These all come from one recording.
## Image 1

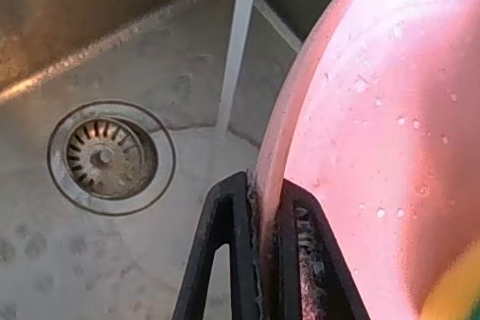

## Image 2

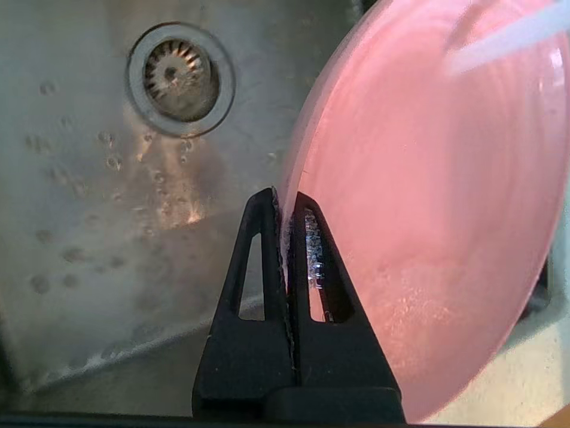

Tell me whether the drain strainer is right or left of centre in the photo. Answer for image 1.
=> Left
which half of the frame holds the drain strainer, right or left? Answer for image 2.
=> Left
